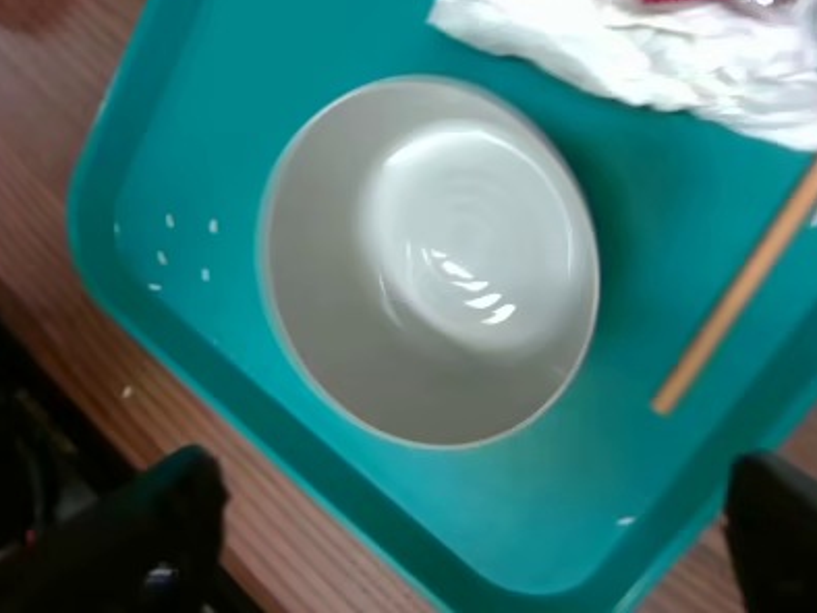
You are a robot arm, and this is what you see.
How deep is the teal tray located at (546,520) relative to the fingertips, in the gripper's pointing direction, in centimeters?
Moving straight along its axis, the tool tip reaches the level of the teal tray located at (546,520) after 12.2 cm.
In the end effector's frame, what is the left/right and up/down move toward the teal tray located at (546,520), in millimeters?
In the gripper's own frame, pointing the fingers straight at the teal tray located at (546,520) calls for a shift of 28 mm right and 140 mm down.
